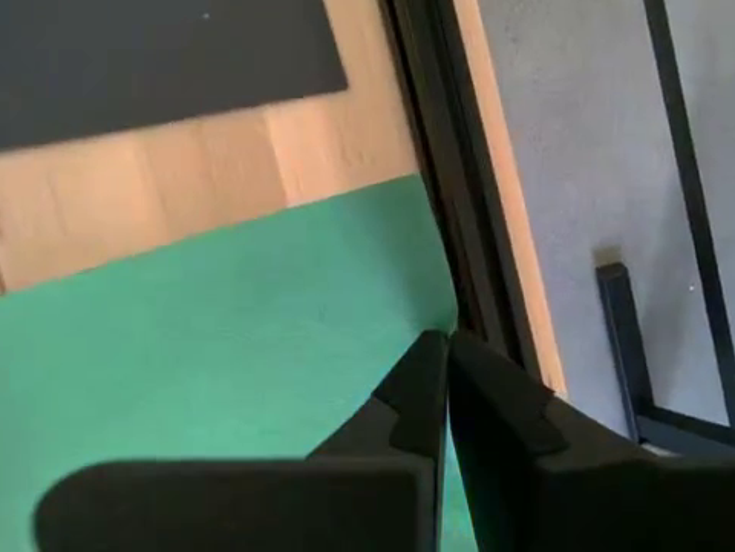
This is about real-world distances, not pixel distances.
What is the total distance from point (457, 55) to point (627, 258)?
1229 mm

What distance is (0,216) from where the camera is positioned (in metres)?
0.156

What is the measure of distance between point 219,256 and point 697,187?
4.975 ft

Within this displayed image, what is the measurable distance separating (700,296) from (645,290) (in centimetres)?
20.6

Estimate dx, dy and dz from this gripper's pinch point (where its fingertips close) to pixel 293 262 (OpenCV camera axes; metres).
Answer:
(-0.042, -0.023, 0.061)

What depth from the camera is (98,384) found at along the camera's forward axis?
0.158m

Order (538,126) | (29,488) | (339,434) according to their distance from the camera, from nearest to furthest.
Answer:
1. (339,434)
2. (29,488)
3. (538,126)

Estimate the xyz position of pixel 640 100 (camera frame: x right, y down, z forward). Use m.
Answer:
(0.719, -0.461, 1.250)

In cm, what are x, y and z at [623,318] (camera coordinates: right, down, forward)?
(64.8, 10.6, 120.7)

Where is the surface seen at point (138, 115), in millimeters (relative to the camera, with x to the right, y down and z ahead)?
(-75, -52, 167)

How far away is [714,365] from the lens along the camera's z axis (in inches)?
52.13

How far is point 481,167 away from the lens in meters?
0.186

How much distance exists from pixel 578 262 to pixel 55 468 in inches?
47.34

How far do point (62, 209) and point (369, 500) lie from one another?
0.534ft

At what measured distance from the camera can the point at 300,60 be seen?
0.183m

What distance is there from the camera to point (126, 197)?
0.544ft

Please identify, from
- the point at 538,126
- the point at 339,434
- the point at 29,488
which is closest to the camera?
the point at 339,434

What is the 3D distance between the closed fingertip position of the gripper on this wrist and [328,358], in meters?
0.073

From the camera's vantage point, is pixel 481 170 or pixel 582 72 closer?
pixel 481 170

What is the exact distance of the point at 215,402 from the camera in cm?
16.6

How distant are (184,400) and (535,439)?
0.433ft

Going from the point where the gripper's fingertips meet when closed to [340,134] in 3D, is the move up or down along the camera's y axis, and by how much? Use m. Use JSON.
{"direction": "up", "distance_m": 0.072}

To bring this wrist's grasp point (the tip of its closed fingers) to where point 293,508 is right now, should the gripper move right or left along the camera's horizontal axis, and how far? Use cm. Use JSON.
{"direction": "left", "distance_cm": 2.3}

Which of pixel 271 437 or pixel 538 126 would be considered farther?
pixel 538 126

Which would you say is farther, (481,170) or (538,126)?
(538,126)

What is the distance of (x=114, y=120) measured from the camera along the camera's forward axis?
0.540 feet

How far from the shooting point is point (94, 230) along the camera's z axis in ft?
0.535
